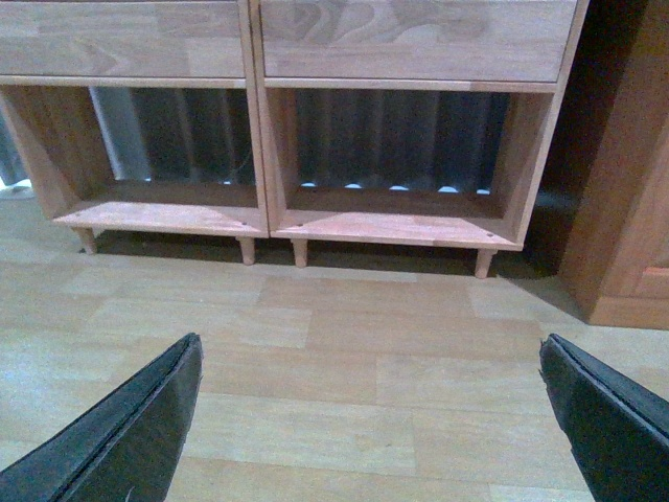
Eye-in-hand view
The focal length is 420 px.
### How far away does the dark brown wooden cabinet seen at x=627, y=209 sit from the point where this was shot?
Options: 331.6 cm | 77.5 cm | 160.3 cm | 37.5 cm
77.5 cm

